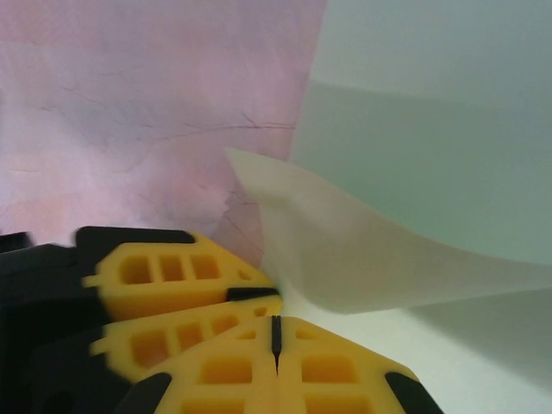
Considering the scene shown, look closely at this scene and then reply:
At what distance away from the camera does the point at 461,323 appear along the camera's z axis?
0.091 meters

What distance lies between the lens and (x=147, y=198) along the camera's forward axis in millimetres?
174

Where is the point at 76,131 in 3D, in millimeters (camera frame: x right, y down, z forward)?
(-120, -47, 207)

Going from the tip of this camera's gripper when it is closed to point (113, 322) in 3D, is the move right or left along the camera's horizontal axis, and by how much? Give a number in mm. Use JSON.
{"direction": "left", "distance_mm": 49}

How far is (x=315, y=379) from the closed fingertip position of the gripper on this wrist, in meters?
0.022

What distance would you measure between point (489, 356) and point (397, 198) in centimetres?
4.8

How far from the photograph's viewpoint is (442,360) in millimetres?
97

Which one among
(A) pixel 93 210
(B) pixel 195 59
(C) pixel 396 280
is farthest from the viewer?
(A) pixel 93 210

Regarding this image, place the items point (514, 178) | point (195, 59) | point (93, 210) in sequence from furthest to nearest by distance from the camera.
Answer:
point (93, 210) → point (195, 59) → point (514, 178)

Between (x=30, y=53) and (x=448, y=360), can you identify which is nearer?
(x=448, y=360)

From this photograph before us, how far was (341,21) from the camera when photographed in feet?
0.304

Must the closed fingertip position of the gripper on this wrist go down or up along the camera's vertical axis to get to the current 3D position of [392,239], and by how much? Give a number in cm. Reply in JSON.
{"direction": "up", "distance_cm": 2.6}

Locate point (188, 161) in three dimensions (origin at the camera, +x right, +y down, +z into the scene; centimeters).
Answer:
(-3.6, -2.0, 14.7)

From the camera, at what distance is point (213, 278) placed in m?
0.123

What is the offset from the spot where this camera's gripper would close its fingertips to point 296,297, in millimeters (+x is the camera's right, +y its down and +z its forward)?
(8, -2, 33)

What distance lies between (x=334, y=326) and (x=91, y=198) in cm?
17.4

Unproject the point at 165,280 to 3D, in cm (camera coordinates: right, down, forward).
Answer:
(-3.6, 2.4, 11.3)

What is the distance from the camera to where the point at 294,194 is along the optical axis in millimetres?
116

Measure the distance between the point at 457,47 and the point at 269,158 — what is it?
6.4 centimetres

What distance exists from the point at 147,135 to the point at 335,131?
100mm

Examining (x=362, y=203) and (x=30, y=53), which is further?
(x=30, y=53)

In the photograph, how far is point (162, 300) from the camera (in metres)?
0.104

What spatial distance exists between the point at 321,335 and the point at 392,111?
0.197 ft

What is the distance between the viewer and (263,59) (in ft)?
0.365

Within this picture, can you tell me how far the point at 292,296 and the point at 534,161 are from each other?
85 millimetres

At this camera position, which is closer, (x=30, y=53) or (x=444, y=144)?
(x=444, y=144)

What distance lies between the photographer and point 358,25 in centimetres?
9.0
